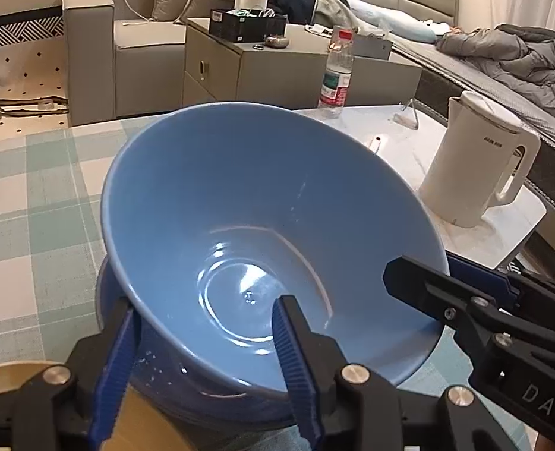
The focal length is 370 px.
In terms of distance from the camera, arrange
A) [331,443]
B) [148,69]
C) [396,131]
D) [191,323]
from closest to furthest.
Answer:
1. [331,443]
2. [191,323]
3. [396,131]
4. [148,69]

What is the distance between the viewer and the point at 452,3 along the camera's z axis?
2.691 metres

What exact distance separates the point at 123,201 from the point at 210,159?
0.067m

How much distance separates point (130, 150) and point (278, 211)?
102mm

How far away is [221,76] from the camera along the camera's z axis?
0.925m

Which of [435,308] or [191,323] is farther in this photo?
[191,323]

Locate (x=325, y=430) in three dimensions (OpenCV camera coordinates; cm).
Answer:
(1.2, 4.4, 6.9)

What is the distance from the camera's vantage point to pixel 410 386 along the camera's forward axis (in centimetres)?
28.4

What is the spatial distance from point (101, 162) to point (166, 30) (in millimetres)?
1264

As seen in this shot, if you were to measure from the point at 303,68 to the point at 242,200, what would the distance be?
0.796 meters

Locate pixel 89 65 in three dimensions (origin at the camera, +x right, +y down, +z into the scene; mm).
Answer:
(-680, -600, 1128)

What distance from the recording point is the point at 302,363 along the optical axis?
0.089 m

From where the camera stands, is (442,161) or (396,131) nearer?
(442,161)

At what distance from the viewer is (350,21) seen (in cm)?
156.1

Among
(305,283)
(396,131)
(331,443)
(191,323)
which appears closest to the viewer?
(331,443)

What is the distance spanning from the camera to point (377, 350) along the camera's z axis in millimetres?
160

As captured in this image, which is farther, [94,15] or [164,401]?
[94,15]

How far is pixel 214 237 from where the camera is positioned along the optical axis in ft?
0.670

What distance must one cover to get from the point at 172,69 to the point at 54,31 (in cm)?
91.1

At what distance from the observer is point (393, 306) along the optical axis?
0.180 m

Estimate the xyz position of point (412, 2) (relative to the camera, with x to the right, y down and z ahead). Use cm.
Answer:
(119.5, -177.4, 244.2)

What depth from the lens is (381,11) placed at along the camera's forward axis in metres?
1.935

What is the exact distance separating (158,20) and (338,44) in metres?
1.197
